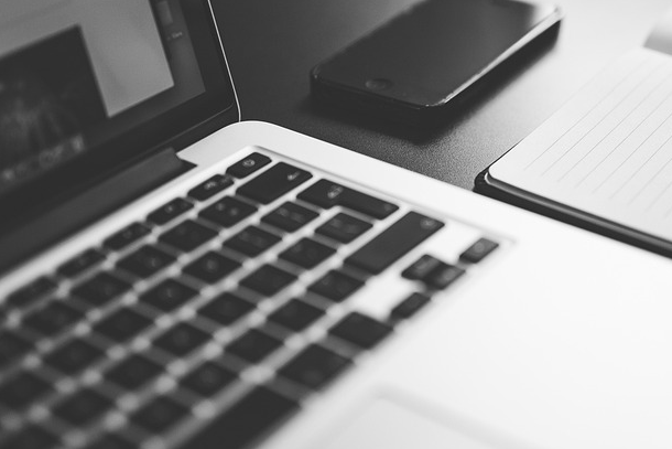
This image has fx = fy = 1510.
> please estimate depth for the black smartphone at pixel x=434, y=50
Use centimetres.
57.8 cm
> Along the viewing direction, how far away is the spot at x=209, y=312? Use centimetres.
42.4 cm
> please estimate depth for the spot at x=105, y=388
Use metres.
0.400 m
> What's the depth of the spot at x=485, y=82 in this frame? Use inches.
22.2 in
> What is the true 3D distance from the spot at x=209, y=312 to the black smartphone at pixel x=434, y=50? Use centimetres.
18.6 cm
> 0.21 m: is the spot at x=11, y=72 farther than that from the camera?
yep
